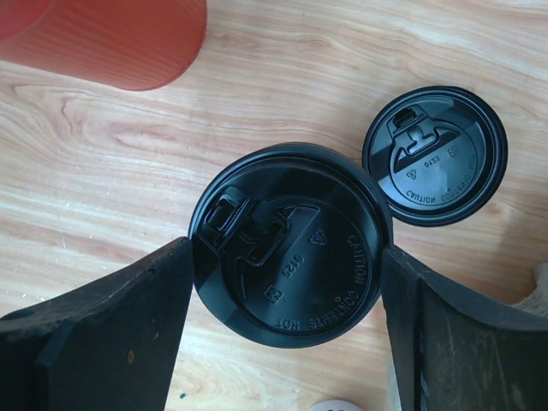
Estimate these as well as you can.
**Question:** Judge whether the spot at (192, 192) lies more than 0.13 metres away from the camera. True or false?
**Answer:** True.

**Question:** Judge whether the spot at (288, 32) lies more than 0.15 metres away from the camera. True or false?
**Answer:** True.

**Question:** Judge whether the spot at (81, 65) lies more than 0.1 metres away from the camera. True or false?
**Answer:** True.

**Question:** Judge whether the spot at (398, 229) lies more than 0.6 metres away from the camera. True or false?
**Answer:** False.

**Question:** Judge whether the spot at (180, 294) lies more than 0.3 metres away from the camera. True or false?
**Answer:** False.

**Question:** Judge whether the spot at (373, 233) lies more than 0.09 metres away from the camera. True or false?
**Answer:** True.

